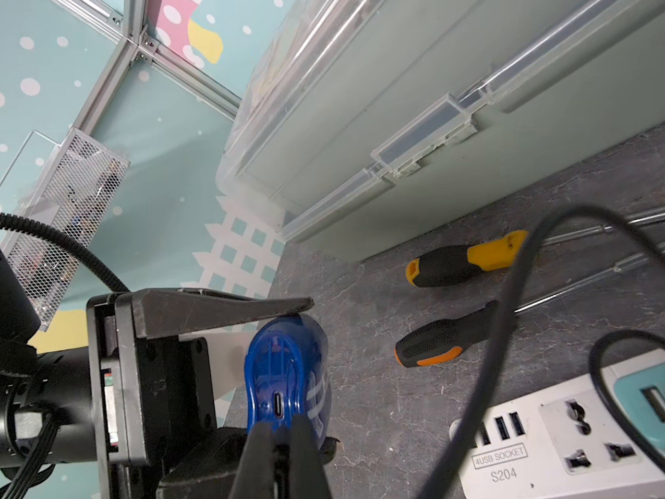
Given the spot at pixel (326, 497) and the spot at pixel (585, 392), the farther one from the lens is the spot at pixel (585, 392).
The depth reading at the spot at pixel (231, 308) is 163 mm.
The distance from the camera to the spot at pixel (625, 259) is 247 mm.
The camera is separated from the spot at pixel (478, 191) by 332 mm.
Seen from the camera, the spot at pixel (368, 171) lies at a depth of 308 mm.
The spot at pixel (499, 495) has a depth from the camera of 221 mm.
